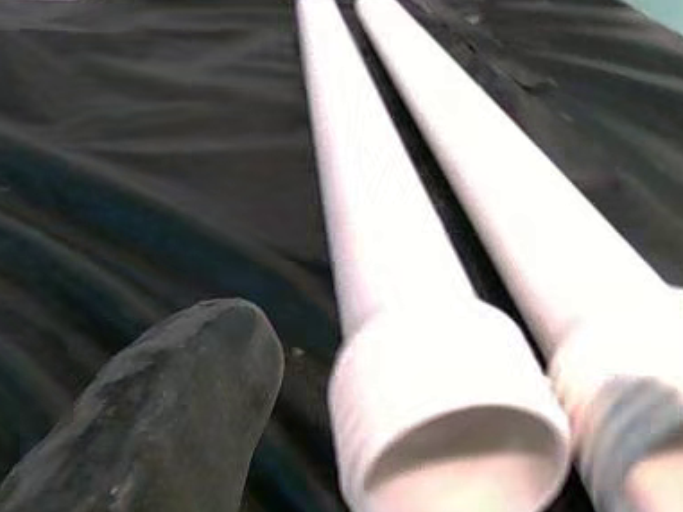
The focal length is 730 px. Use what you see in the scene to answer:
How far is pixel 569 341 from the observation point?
0.144 metres

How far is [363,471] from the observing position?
0.131 metres

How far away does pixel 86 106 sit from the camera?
357mm

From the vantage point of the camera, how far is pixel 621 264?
0.157 metres

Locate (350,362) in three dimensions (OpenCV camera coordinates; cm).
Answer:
(0.2, 2.1, 14.8)

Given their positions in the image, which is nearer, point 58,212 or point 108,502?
point 108,502

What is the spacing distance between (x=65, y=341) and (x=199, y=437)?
5.55 inches

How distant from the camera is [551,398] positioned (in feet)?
0.443

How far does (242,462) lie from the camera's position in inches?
3.64

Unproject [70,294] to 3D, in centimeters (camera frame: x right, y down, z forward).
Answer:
(-7.9, 1.1, 22.4)

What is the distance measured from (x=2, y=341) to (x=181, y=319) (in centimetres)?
13.4

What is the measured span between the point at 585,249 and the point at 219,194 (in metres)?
0.155

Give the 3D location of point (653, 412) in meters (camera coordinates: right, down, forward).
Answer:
(0.055, 0.028, 0.123)

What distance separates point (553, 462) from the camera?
0.439 feet

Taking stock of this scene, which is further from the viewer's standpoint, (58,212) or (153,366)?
(58,212)

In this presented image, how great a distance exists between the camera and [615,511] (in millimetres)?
131

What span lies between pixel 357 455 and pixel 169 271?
4.83 inches

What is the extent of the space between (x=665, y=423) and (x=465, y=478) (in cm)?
4.1

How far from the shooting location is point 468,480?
0.466ft
